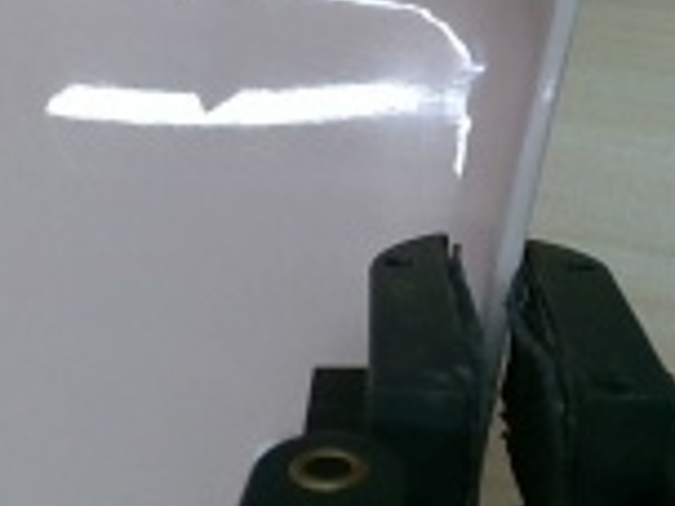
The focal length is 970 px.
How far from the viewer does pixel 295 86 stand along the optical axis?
182 millimetres

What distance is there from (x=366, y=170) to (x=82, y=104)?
0.060 metres

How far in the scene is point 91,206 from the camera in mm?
192

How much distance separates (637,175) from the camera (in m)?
0.223

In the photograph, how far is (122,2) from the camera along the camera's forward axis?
0.633 feet

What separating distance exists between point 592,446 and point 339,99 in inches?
4.52

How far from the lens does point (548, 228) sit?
224 millimetres

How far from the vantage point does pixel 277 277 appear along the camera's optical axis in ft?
0.589

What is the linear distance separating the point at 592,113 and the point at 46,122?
12.4 cm

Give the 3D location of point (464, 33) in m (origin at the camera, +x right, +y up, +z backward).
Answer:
(0.023, 0.040, -0.173)

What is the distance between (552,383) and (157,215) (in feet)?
0.393

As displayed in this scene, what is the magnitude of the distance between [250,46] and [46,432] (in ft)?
0.277

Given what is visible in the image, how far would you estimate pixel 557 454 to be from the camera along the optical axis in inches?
3.07

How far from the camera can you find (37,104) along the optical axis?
19.6cm

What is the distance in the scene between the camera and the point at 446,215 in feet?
0.565

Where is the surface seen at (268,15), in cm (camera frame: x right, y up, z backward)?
(-1.3, 4.5, -18.5)

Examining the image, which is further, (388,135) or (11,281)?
(11,281)

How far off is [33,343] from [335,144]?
0.237 feet

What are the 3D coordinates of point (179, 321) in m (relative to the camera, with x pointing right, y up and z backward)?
(-0.029, -0.013, -0.186)
